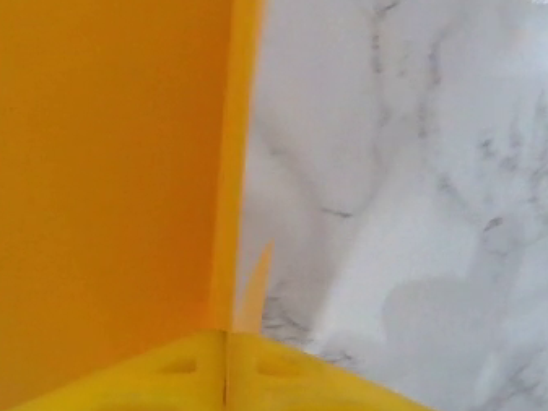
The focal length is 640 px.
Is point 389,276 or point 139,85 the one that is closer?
point 139,85

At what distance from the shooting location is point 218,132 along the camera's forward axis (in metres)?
0.147

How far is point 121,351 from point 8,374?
0.081ft

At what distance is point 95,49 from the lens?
12.0 cm

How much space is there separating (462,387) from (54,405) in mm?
286

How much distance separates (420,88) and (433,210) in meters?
0.052

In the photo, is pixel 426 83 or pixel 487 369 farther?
pixel 487 369

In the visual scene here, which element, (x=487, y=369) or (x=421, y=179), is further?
(x=487, y=369)

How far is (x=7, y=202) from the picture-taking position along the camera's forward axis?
0.116 metres

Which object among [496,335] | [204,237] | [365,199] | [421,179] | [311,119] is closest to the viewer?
[204,237]

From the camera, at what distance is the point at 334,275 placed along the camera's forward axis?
0.209m

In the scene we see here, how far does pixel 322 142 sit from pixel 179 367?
0.114 m

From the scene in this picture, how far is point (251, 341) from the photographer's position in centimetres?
8.8

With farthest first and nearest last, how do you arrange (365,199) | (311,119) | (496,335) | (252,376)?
1. (496,335)
2. (365,199)
3. (311,119)
4. (252,376)

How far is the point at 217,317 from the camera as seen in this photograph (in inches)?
6.17

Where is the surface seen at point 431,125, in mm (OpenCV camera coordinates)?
(55, -28, 228)

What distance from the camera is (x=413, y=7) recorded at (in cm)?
19.9

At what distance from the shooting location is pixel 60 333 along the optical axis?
13.2 centimetres

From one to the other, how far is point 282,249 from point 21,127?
90 millimetres

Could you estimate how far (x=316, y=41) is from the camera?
0.170 meters

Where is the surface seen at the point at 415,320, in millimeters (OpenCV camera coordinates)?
(56, 46, 262)

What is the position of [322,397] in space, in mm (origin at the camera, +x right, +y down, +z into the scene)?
(5, 21, 73)
